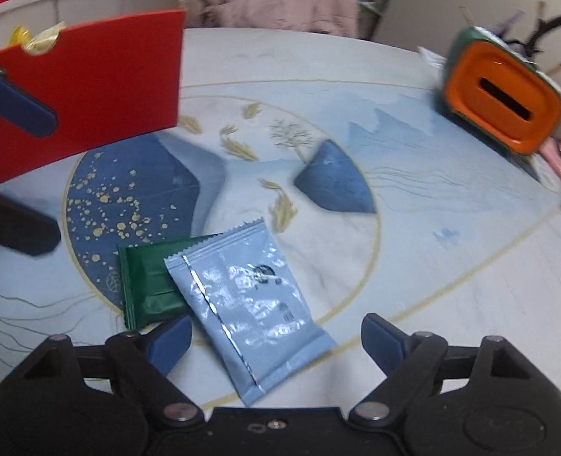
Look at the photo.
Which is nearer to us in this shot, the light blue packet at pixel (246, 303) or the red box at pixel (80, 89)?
It looks like the light blue packet is nearer.

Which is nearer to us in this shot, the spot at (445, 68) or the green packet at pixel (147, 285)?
It looks like the green packet at pixel (147, 285) is nearer.

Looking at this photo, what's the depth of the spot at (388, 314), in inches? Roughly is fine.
Somewhere near 8 inches.

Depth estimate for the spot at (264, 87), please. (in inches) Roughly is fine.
It's about 13 inches away.

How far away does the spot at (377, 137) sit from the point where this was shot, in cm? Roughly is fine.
I'd say 33 centimetres.

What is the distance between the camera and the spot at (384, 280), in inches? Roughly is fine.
I'd estimate 9 inches.

